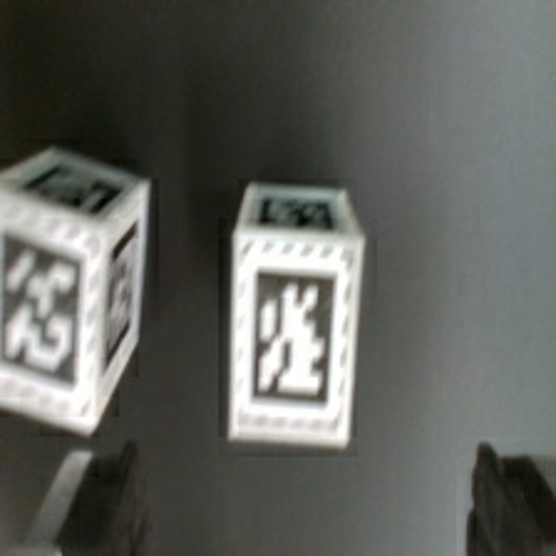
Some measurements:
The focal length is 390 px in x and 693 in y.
Q: Determine the physical width of the centred cube near (299,251). In cm, please. A rough figure will do.
A: 3 cm.
Q: In this picture, how far from the camera is the centred cube near (299,251) (cm)? A rough figure will do.
A: 10 cm.
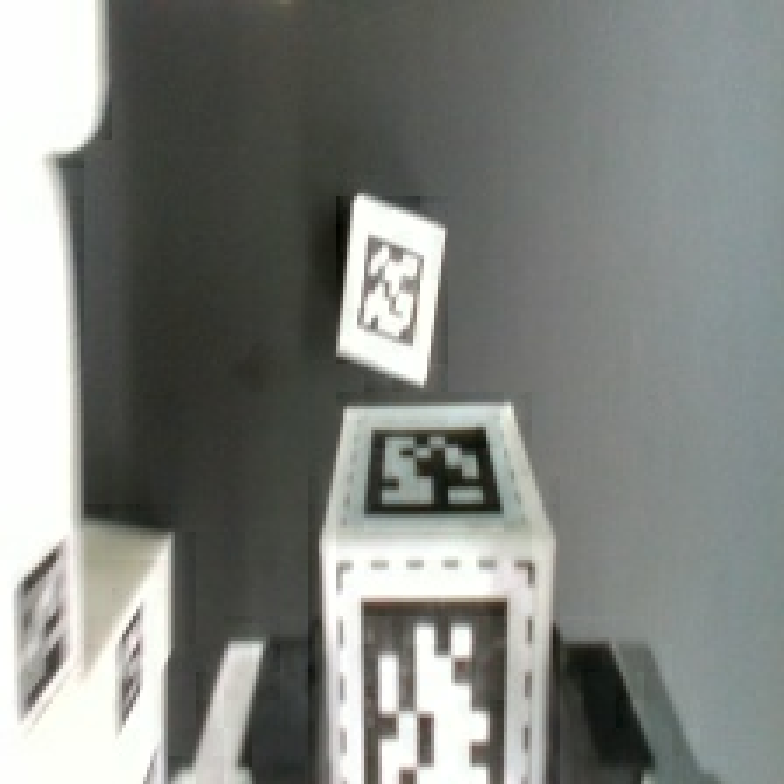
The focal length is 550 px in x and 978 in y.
Q: In this picture, how far from the camera is the centred cube near (393,267) (cm)? A rough figure will do.
A: 19 cm.
